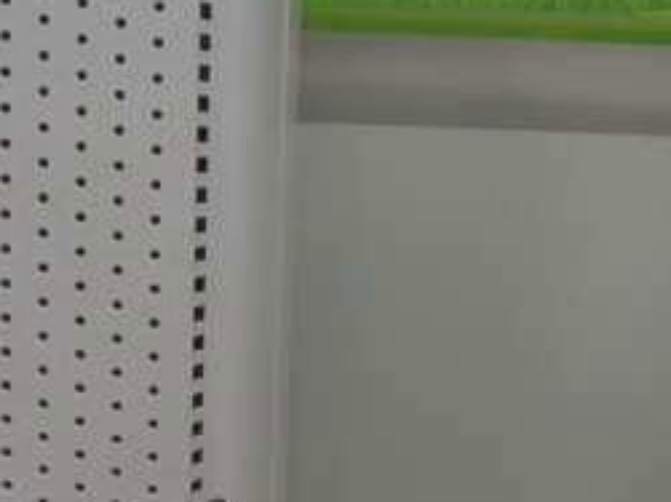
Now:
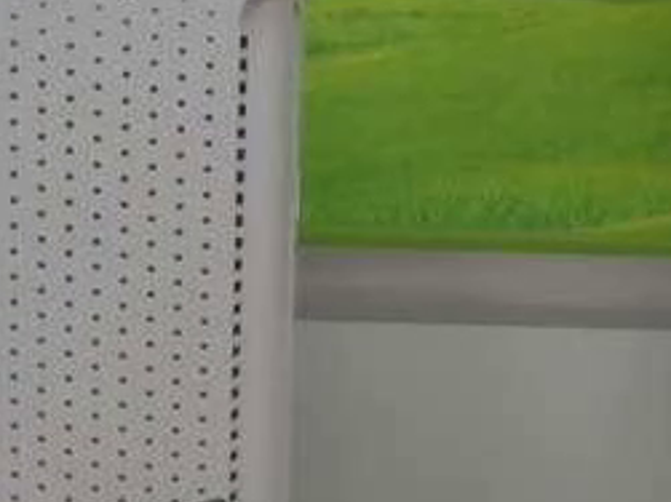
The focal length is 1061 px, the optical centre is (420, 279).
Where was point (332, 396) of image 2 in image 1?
[345, 217]
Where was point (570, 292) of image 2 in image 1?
[632, 91]
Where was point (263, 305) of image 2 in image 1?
out of view
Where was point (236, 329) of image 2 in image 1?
out of view
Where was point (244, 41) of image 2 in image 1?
out of view
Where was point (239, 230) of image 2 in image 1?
out of view
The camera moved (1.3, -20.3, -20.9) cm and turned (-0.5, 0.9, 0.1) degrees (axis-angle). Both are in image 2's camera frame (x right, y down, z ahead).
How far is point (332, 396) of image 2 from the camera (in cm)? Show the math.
Same point in image 1: (345, 217)
Lens distortion: small
With the camera's turn undone = (345, 217) rotated by (0.5, -0.9, -0.1) degrees = (328, 208)
Disparity in y = 208 - 396 = -188 px
Pixels from centre = 208 - 279 = -71 px
Depth = (focal length * move down - pixels from centre * move ahead) / disparity = (1061 * (-20.3) - (-71) * (-20.9)) / (-188) = (-21538.3 - 1483.9) / (-188) = -23022.2 / (-188) = 122.5 cm
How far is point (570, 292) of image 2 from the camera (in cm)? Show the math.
Same point in image 1: (632, 91)
Lens distortion: small
With the camera's turn undone = (632, 91) rotated by (0.5, -0.9, -0.1) degrees = (615, 82)
Disparity in y = 82 - 292 = -210 px
Pixels from centre = 82 - 279 = -197 px
Depth = (focal length * move down - pixels from centre * move ahead) / disparity = (1061 * (-20.3) - (-197) * (-20.9)) / (-210) = (-21538.3 - 4117.3) / (-210) = -25655.6 / (-210) = 122.2 cm
